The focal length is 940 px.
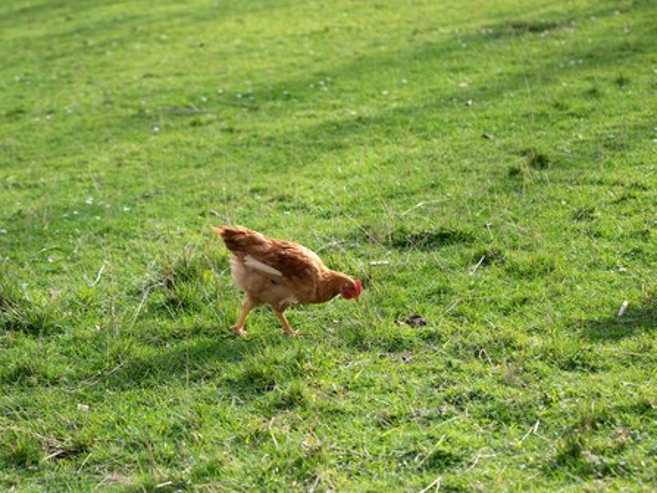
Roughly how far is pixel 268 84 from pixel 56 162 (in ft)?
11.2

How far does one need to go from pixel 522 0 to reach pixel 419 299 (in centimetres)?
1042

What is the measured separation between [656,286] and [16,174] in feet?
23.8

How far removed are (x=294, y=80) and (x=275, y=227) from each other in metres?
5.19

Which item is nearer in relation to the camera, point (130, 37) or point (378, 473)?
point (378, 473)

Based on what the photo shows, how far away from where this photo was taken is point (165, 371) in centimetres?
632

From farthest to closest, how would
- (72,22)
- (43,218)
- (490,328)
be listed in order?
(72,22) > (43,218) > (490,328)

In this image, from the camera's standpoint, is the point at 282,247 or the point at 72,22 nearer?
the point at 282,247

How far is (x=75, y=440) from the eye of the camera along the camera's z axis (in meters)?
5.62

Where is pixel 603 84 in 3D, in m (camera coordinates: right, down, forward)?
(3.38, -1.99, 11.43)

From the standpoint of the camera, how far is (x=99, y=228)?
8840 millimetres

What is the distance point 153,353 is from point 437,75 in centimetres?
733

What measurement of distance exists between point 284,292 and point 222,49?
9629mm

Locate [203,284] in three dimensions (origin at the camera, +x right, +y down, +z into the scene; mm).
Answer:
(-965, 296, 7268)

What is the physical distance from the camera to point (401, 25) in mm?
15423

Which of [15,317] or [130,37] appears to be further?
[130,37]

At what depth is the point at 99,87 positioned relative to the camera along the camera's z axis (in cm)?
1382

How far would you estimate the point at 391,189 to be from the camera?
906 cm

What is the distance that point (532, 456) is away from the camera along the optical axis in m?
5.06

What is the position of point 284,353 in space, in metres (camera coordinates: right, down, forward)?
(-0.30, 0.72, 6.31)

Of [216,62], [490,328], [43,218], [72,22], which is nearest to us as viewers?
[490,328]

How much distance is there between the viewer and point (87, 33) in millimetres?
17213

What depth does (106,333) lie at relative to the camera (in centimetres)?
671
